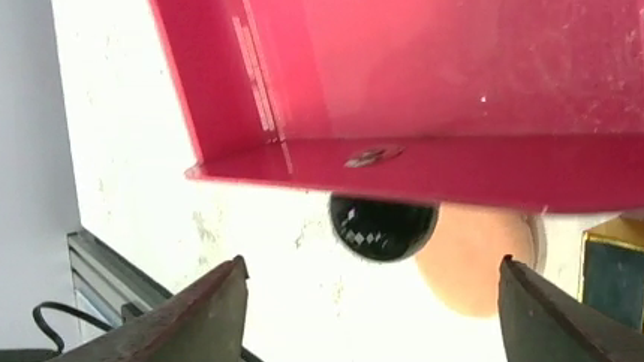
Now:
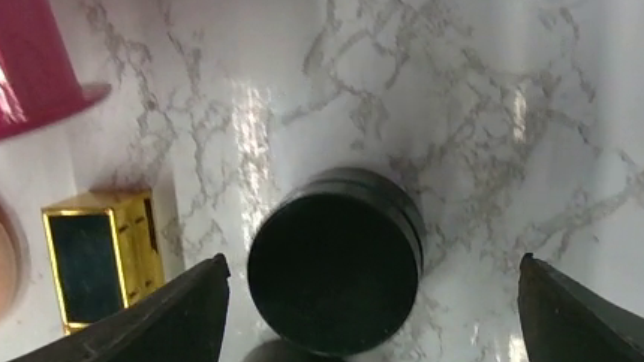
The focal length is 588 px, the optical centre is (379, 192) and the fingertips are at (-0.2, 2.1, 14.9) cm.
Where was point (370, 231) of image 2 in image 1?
out of view
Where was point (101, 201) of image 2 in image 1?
[636, 233]
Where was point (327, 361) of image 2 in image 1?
out of view
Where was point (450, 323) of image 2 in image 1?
out of view
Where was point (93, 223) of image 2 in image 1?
[633, 258]
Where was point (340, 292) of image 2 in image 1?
out of view
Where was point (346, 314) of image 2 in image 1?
out of view
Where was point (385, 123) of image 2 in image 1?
out of view
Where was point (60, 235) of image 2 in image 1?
[594, 259]
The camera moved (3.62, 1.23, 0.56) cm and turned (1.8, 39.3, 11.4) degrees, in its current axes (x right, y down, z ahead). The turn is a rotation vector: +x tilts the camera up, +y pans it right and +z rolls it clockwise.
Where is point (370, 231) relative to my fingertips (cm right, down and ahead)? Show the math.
Same point in image 1: out of view, so can't triangulate
Depth by eye ≈ 14.4 cm
Right of the camera = (x − centre x) × depth / focal length = (370 − 379) × 14.4 / 588 = -0.2 cm
Down from the camera = (y − centre y) × depth / focal length = (231 − 192) × 14.4 / 588 = 1.0 cm
From the fingertips = (right, down, depth) − fingertips = (-0.2, 1.0, 14.4) − (-0.2, 2.1, 14.9) = (0.0, -1.1, -0.5) cm
Between the fingers? maybe
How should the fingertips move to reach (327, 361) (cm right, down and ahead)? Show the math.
Same point in image 1: out of view, so can't triangulate
Depth by eye ≈ 18.2 cm
Right of the camera = (x − centre x) × depth / focal length = (327 − 379) × 18.2 / 588 = -1.6 cm
Down from the camera = (y − centre y) × depth / focal length = (361 − 192) × 18.2 / 588 = 5.2 cm
From the fingertips = (right, down, depth) − fingertips = (-1.6, 5.2, 18.2) − (-0.2, 2.1, 14.9) = (-1.4, 3.1, 3.3) cm
Between the fingers? no
